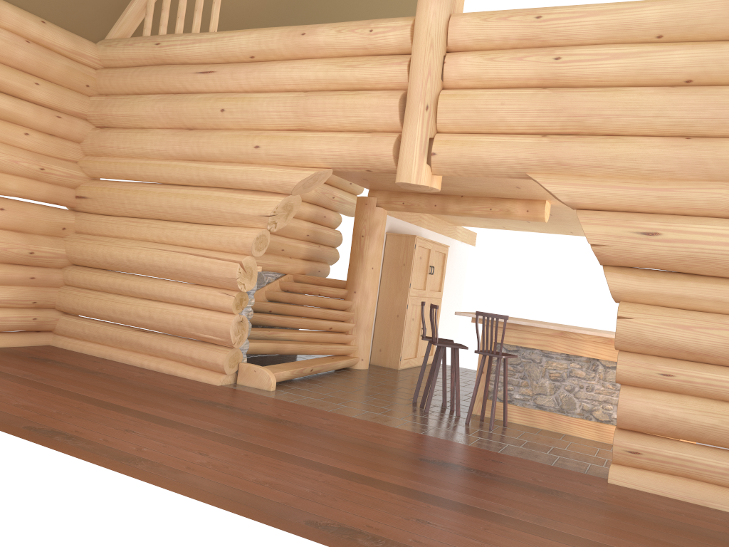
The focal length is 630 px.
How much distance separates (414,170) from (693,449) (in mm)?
3701

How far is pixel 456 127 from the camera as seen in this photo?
6.69m

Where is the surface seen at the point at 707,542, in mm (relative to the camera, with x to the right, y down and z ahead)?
(2420, 1893, 4448)

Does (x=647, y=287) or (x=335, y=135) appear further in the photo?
(x=335, y=135)

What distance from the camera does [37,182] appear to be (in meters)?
8.64

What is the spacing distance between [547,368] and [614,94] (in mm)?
3351

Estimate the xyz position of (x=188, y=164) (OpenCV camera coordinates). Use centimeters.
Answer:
(-230, -142, 825)

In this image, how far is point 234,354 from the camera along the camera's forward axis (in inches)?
310

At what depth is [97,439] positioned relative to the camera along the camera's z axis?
499 centimetres

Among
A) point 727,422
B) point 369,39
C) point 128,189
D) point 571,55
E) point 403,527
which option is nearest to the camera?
point 403,527

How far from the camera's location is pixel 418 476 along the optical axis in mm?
5095

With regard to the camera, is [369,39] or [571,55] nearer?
[571,55]

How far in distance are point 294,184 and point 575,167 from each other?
3.18 m

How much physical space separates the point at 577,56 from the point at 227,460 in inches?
194

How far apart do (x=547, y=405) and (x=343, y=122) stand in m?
4.17

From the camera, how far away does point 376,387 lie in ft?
29.6

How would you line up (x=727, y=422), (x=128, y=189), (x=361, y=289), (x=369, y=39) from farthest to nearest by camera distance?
1. (x=361, y=289)
2. (x=128, y=189)
3. (x=369, y=39)
4. (x=727, y=422)

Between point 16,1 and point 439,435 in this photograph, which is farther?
point 16,1

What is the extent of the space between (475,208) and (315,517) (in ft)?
22.3

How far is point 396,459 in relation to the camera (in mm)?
5497

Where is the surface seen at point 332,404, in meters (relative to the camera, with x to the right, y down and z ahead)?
(-0.38, 1.55, 7.49)

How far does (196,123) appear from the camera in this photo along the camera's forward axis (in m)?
8.27

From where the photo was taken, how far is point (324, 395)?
795 cm
